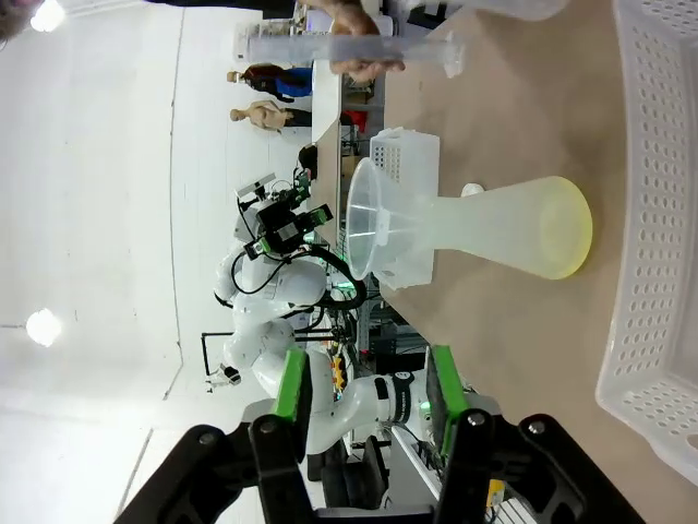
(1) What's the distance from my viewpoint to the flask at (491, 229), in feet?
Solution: Its depth is about 1.1 ft.
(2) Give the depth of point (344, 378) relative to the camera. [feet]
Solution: Its depth is about 7.0 ft.
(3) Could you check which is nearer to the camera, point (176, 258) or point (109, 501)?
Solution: Point (109, 501) is closest.
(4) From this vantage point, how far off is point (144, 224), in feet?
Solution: Looks like 15.1 ft.
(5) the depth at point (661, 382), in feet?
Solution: Its depth is about 0.8 ft.
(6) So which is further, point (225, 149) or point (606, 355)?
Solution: Point (225, 149) is farther.
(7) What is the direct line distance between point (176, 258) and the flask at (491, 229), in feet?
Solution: It comes to 16.5 ft.
